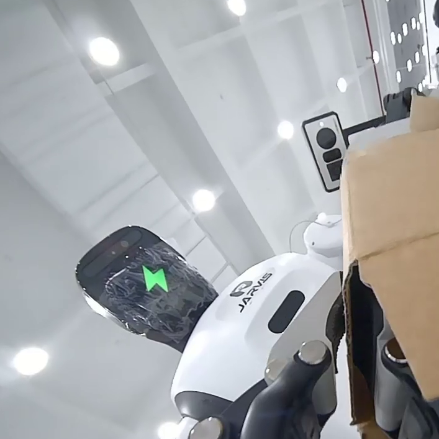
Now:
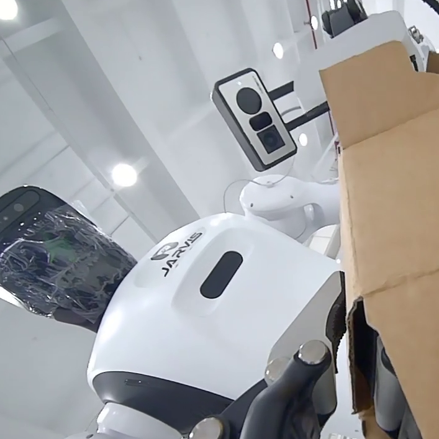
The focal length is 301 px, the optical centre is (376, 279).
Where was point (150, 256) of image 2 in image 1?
[229, 292]
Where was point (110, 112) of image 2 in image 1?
[195, 144]
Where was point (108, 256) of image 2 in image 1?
[194, 286]
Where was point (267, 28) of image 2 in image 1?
[332, 65]
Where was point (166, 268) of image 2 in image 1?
[242, 305]
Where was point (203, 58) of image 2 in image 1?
[276, 95]
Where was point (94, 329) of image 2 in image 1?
[178, 349]
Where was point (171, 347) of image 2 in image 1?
[241, 375]
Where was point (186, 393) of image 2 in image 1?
hidden
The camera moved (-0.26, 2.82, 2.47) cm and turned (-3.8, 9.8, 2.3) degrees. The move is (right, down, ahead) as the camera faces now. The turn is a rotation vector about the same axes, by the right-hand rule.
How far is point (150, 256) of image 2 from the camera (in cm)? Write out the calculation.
Match in image 1: (229, 292)
Lens distortion: small
Without the rotation = (229, 292) rotated by (3.8, -9.8, -2.3) degrees = (159, 280)
Disparity in y = 280 − 256 = 24 px
Pixels from centre = 280 − 279 = 1 px
Depth = (focal length × move down − pixels from centre × move ahead) ÷ disparity = (301 × 2.82 − 1 × 2.47) ÷ 24 = (848.82 − 2.47) ÷ 24 = 846.35 ÷ 24 = 35.3 cm
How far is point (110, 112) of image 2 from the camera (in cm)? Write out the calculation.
Match in image 1: (195, 144)
Lens distortion: too large to triangulate
Depth by eye ≈ 325.1 cm
